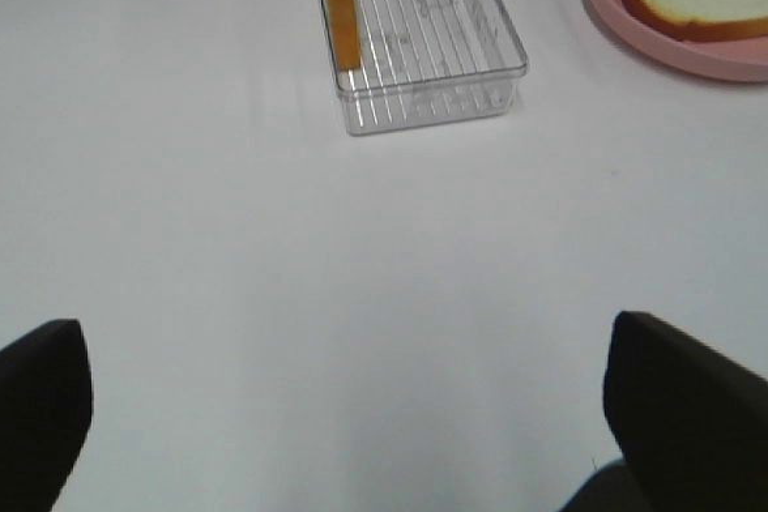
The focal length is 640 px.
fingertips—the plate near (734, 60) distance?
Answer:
44.6 cm
